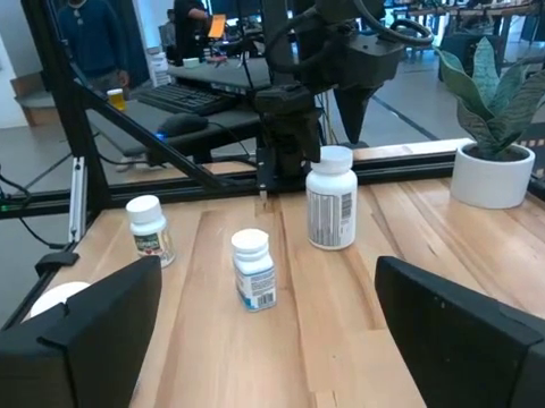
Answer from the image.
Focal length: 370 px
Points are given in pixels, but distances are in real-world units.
Straight-line distance, the spot at x=165, y=350 to the spot at x=349, y=209: 279 millimeters.
Weighing the spot at x=410, y=273 against the spot at x=506, y=331 for camera distance, the nearer is the spot at x=506, y=331.
The spot at x=349, y=209 has a depth from the camera of 485 millimeters.
Seen from the camera, the spot at x=450, y=58 lies at a depth of 567 millimeters.
From the viewpoint of this photo, the spot at x=23, y=91 is 4612 millimeters away.
